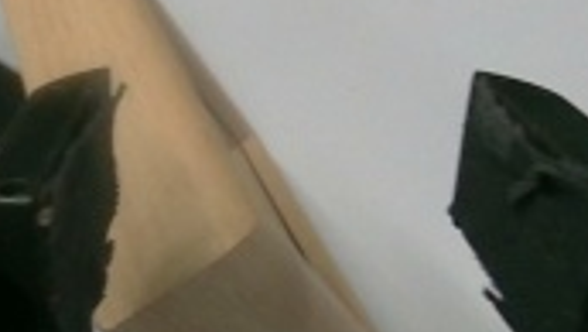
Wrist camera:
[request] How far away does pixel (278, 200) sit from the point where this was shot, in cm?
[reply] About 23.7 centimetres from the camera.
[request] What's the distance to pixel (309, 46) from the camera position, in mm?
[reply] Roughly 332 millimetres from the viewpoint.
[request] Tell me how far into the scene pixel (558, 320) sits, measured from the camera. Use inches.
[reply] Its depth is about 3.2 inches.
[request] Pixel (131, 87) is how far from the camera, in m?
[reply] I'd say 0.141 metres.
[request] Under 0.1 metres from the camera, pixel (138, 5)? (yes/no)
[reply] No
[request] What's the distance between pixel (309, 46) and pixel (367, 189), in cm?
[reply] Best guess: 8.5 centimetres.
